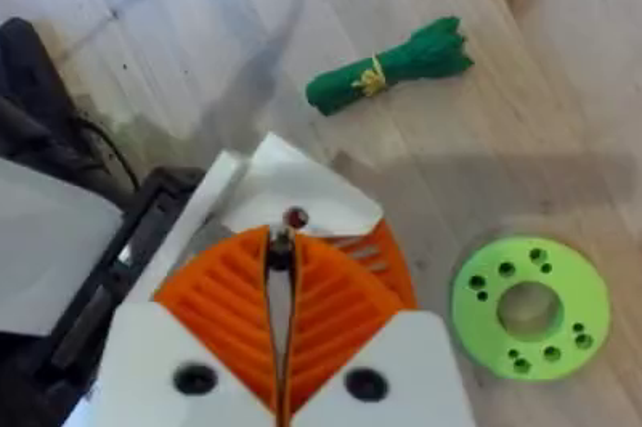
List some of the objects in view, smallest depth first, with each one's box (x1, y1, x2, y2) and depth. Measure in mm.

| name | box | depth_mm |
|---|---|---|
| green cloth bundle | [307, 16, 473, 116] | 351 |
| lime green ring | [451, 236, 610, 380] | 359 |

